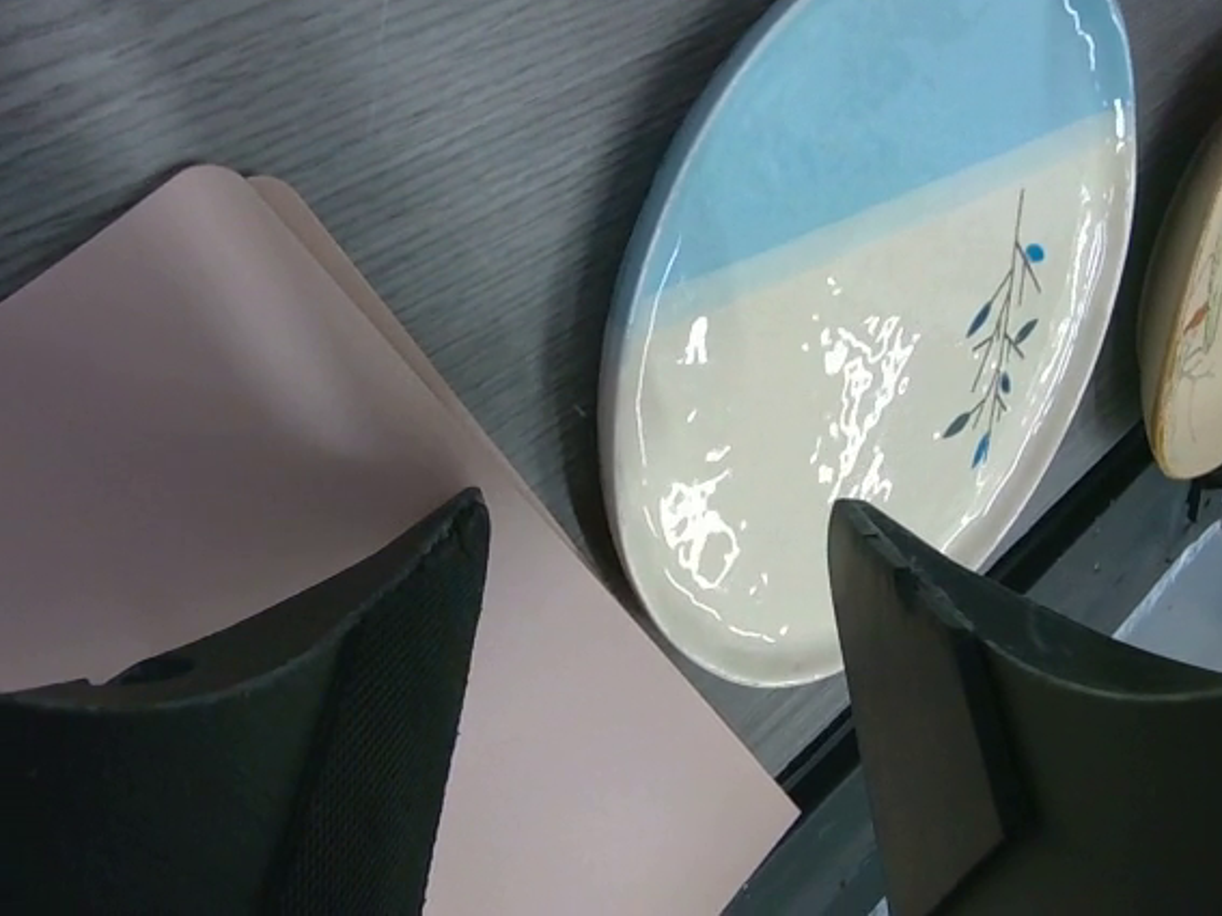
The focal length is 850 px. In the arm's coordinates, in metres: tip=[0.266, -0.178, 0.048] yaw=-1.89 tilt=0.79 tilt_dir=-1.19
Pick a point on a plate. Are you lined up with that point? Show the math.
Plate: at (876, 259)
Spot straight below the gripper: (557, 436)
Offset right in the picture: about 0.088 m
Offset up in the picture: about 0.026 m
Picture right, in the arm's axes = (cos(yaw), sin(yaw)) = (cos(-1.89), sin(-1.89)) = (-0.314, -0.949)
Picture up, in the arm's axes = (-sin(yaw), cos(yaw)) = (0.949, -0.314)
Move = offset right * picture right + offset up * picture up = 0.088 * (-0.314, -0.949) + 0.026 * (0.949, -0.314) = (-0.003, -0.092) m
Target = tip + move = (0.266, -0.178) + (-0.003, -0.092) = (0.263, -0.270) m
Length of the move = sqrt((-0.003)^2 + (-0.092)^2) = 0.092 m
Lined up (within 0.02 m)? 0.092 >= 0.02, so no
